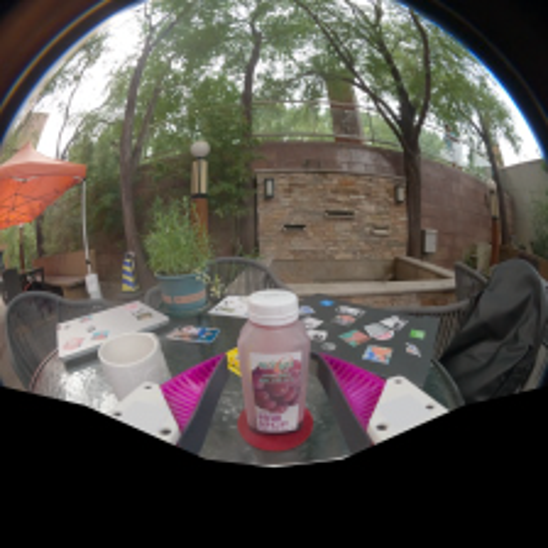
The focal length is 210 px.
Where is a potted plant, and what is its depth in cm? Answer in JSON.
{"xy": [179, 253], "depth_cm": 51.0}
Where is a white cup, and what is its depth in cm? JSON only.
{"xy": [140, 353], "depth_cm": 24.7}
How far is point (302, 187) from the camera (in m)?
3.205
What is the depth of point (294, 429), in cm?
19.1
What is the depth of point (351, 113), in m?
2.856
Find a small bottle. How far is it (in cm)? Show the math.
Pixel: (275, 390)
Endpoints: (240, 360), (307, 360)
Size in pixels = 307 − 240 = 67 px
Physical size ≈ 5.6 cm
Distance from the camera = focal length × physical size ÷ size in pixels = 210 × 5.6 ÷ 67 = 17.6 cm
